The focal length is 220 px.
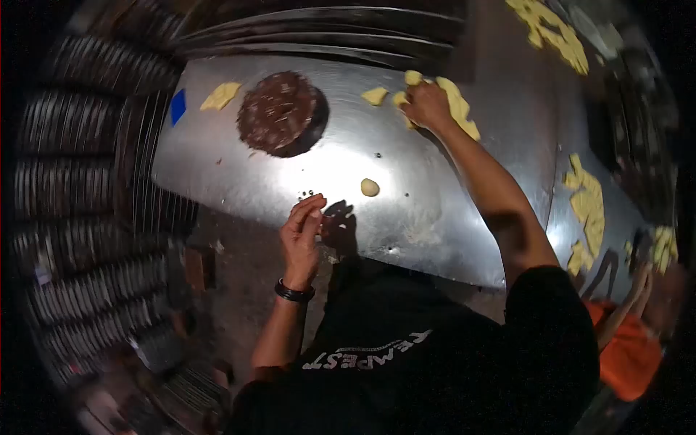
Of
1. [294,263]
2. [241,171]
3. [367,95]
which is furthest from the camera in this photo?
[241,171]

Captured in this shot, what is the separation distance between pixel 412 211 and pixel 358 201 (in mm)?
114

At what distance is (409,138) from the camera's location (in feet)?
1.423

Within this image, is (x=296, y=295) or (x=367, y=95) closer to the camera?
(x=296, y=295)

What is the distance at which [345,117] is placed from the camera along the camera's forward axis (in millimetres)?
450

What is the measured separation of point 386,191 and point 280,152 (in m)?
0.247

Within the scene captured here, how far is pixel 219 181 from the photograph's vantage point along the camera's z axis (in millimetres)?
500

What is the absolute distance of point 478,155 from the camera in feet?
0.982

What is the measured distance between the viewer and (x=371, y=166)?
1.463ft

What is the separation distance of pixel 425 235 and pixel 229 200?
468mm

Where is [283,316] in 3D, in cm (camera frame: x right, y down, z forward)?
(-10.3, 15.5, 30.0)

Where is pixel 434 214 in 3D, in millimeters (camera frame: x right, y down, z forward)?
(171, 3, 441)

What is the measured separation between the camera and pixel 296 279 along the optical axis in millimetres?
304

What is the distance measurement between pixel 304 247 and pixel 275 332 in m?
0.146

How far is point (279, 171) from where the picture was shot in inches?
18.72

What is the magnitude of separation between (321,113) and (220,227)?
1316mm

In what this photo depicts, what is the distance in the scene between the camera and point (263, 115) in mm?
410

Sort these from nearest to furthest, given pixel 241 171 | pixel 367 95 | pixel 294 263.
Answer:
pixel 294 263, pixel 367 95, pixel 241 171

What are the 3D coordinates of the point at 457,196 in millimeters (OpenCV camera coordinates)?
(224, -35, 436)

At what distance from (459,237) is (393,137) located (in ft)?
0.835

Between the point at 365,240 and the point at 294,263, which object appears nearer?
the point at 294,263

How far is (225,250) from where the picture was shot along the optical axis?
4.334 ft
